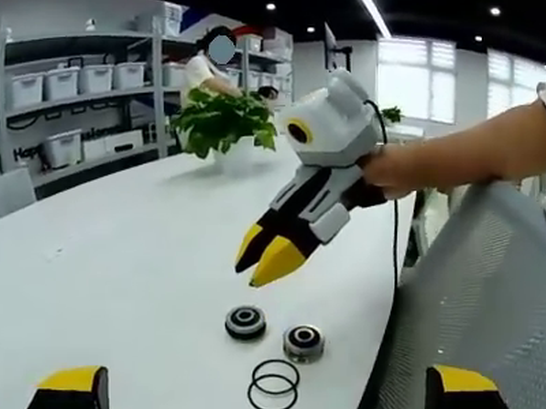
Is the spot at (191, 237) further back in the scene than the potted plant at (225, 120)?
nope
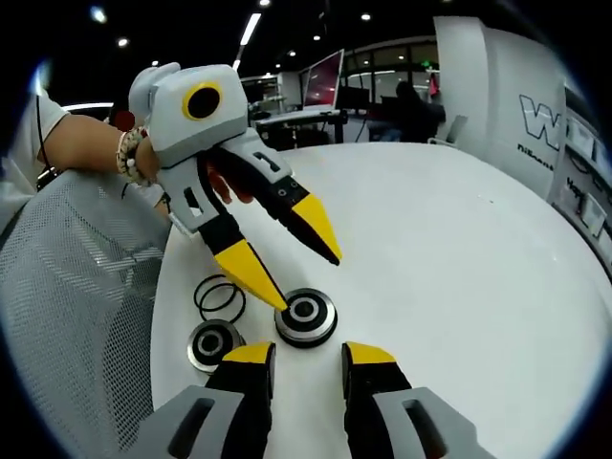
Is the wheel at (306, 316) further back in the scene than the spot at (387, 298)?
nope
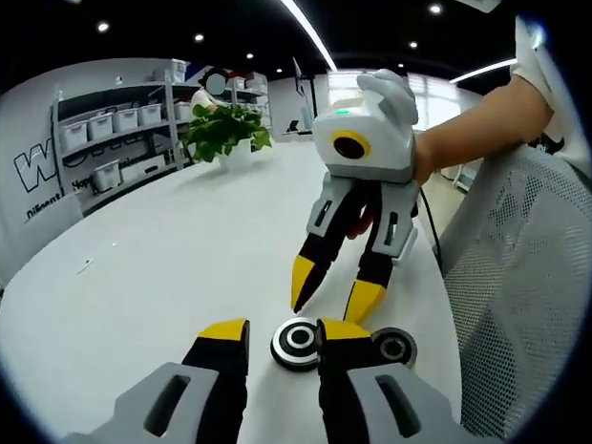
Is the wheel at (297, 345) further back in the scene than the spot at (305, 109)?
nope
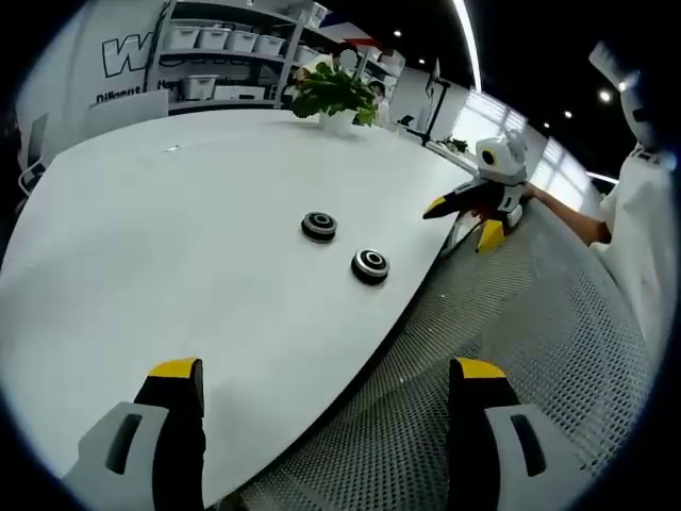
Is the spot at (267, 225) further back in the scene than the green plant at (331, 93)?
nope
